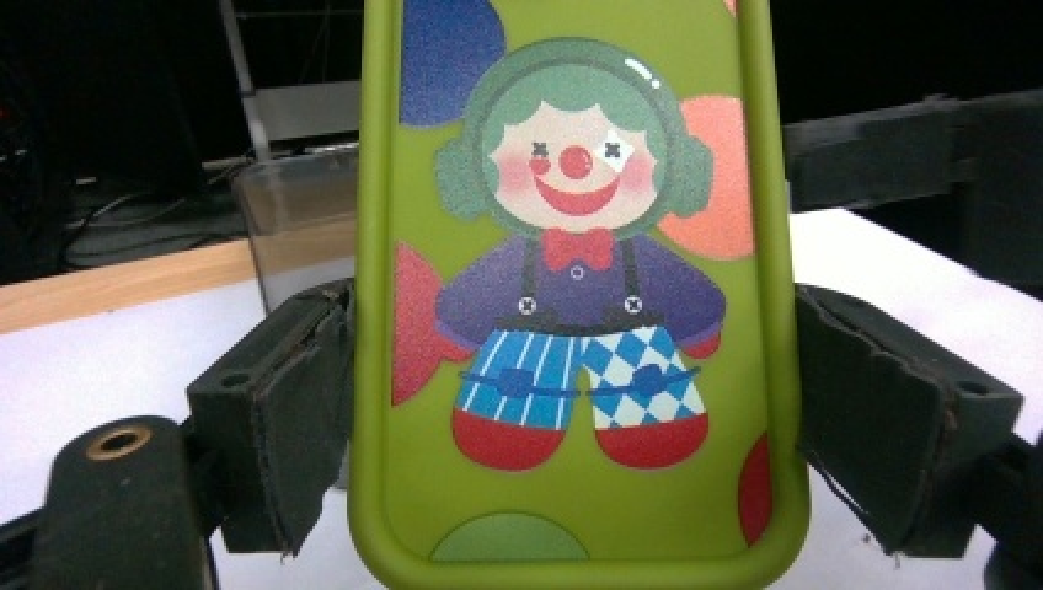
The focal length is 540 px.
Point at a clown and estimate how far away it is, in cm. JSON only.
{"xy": [574, 161], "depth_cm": 9.1}
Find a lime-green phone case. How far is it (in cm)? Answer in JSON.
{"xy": [576, 460], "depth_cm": 8.4}
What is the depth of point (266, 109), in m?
1.495
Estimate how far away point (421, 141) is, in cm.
9.0
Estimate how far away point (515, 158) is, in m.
0.091
